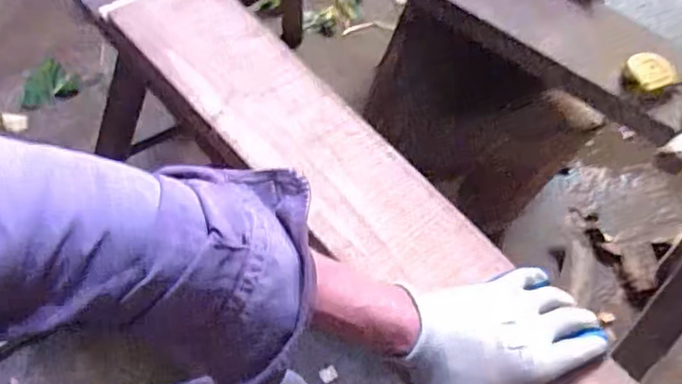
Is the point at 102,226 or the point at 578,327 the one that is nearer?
the point at 102,226

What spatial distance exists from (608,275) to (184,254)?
103.1 cm

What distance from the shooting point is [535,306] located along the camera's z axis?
48.6cm

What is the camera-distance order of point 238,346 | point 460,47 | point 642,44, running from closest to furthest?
point 238,346, point 642,44, point 460,47

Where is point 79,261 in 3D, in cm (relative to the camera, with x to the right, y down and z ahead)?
(-13.0, 3.4, 28.4)

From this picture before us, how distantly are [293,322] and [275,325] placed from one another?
0.011 metres

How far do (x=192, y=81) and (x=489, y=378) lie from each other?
40.7 centimetres

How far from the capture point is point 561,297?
1.623 ft

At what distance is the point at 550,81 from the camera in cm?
83.0

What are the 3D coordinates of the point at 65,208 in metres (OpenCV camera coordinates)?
(-0.137, 0.008, 0.284)

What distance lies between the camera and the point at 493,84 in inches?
34.62

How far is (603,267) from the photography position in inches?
45.77

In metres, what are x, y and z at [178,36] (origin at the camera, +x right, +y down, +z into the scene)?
(-0.180, -0.171, 0.642)

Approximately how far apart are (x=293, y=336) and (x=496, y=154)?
0.661 m

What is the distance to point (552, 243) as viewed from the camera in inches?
47.03

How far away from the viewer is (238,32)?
66.4 centimetres

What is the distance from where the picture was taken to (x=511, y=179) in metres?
0.954

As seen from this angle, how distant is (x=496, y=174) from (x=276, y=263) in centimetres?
67.2

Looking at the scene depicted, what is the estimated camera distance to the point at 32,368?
0.890 m

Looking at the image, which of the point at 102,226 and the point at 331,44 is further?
the point at 331,44

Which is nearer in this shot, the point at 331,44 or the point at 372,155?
the point at 372,155

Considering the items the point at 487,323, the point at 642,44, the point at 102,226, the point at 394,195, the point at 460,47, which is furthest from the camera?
the point at 460,47

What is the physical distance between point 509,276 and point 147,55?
0.429 meters
